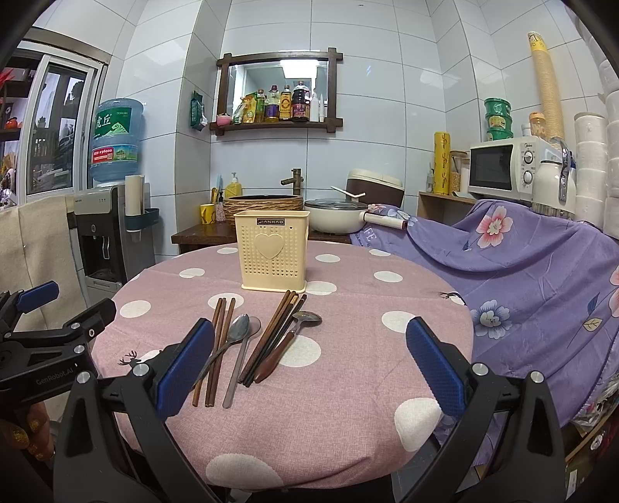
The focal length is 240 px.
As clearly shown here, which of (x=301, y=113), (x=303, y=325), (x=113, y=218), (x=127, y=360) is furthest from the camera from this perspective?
(x=301, y=113)

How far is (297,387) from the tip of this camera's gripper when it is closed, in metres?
0.16

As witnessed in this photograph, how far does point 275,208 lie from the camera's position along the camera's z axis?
0.97m

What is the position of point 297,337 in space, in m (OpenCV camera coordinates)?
(-0.017, 0.129, 0.330)

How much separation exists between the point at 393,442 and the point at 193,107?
1.37 metres

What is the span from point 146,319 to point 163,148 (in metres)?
0.93

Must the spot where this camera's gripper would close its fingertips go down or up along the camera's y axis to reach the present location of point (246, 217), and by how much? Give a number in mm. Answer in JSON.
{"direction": "up", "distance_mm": 98}

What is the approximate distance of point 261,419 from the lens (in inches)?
7.40

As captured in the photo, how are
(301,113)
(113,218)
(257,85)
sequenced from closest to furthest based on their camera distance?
(113,218) → (301,113) → (257,85)

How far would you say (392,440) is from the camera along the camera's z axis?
0.16 meters

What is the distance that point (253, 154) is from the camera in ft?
4.27

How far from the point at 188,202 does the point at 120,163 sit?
43.1cm

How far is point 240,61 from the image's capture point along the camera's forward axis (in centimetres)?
109.8

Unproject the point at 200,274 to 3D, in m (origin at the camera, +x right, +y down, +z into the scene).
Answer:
(-0.270, 0.062, 0.546)

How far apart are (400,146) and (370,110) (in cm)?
28.6

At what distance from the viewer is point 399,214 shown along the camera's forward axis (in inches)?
35.93

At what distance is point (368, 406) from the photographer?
0.674 feet

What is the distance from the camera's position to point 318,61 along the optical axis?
113.5 centimetres

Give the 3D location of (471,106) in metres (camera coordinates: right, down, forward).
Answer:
(0.890, -0.785, 0.893)

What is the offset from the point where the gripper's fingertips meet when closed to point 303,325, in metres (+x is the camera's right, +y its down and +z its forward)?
(-0.010, 0.083, 0.231)

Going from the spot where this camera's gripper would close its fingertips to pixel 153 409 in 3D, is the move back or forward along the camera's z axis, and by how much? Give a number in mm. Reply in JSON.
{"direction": "back", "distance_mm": 84}

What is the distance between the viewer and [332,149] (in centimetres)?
129.0

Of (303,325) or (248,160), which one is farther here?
(248,160)

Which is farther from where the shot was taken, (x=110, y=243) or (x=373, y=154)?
(x=373, y=154)

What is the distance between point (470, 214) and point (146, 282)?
1086 millimetres

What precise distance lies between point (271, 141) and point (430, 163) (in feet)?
3.25

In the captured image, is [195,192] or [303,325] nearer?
[303,325]
